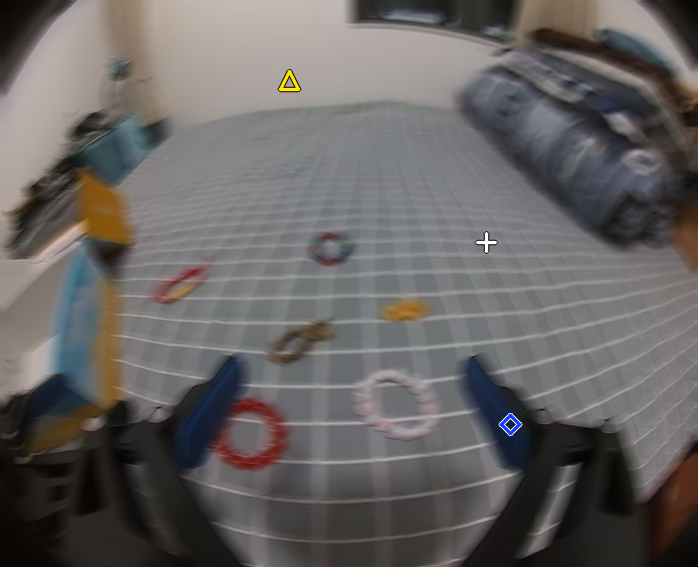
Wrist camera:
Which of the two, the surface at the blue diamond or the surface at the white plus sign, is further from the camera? The surface at the white plus sign
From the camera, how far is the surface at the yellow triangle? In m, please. Approx. 0.871 m
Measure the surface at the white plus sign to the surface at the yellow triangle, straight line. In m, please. Approx. 1.050 m
